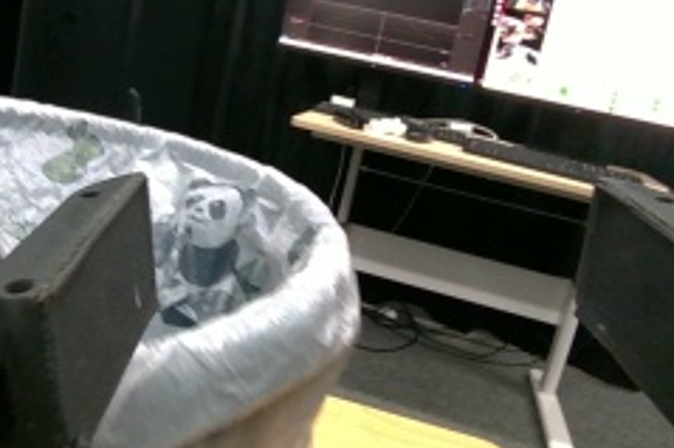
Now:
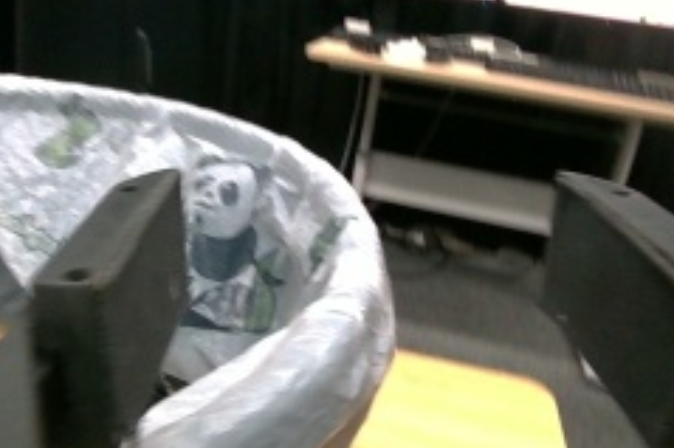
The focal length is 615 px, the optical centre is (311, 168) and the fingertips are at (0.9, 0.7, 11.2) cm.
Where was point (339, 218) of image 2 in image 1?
[315, 224]
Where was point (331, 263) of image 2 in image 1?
[307, 256]
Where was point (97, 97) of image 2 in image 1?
[102, 124]
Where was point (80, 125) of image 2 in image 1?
[84, 147]
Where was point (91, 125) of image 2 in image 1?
[95, 148]
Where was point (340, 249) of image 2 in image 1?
[315, 245]
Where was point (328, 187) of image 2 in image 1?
[305, 204]
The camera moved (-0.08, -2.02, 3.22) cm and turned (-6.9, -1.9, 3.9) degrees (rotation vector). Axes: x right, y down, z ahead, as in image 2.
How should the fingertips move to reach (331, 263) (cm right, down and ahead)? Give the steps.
Same point in image 1: (307, 256)
Lens distortion: small
Corrected for the turn = (307, 256) rotated by (6.9, 1.9, -3.9) degrees = (331, 181)
Parallax in y = 181 - 263 = -82 px
Pixels from centre = 181 - 168 = 13 px
Depth = (focal length × move down - pixels from centre × move ahead) / parallax = (615 × (-2.02) - 13 × 3.22) / (-82) = (-1242.3 - 41.86) / (-82) = -1284.16 / (-82) = 15.7 cm
Right of the camera = (x - centre x) × depth / focal length = (331 - 311) × 15.7 / 615 = 0.5 cm
Down from the camera = (y - centre y) × depth / focal length = (263 - 168) × 15.7 / 615 = 2.4 cm
From the fingertips = (right, down, depth) - fingertips = (0.5, 2.4, 15.7) - (0.9, 0.7, 11.2) = (-0.4, 1.7, 4.5) cm
Between the fingers? no
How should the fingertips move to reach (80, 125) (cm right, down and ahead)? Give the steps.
Same point in image 1: (84, 147)
Lens distortion: small
Corrected for the turn = (84, 147) rotated by (6.9, 1.9, -3.9) degrees = (101, 88)
Parallax in y = 88 - 125 = -37 px
Pixels from centre = 88 - 168 = -80 px
Depth = (focal length × move down - pixels from centre × move ahead) / parallax = (615 × (-2.02) - (-80) × 3.22) / (-37) = (-1242.3 - (-257.6)) / (-37) = -984.7 / (-37) = 26.6 cm
Right of the camera = (x - centre x) × depth / focal length = (80 - 311) × 26.6 / 615 = -10.0 cm
Down from the camera = (y - centre y) × depth / focal length = (125 - 168) × 26.6 / 615 = -1.9 cm
From the fingertips = (right, down, depth) - fingertips = (-10.0, -1.9, 26.6) - (0.9, 0.7, 11.2) = (-10.9, -2.6, 15.4) cm
Between the fingers? no
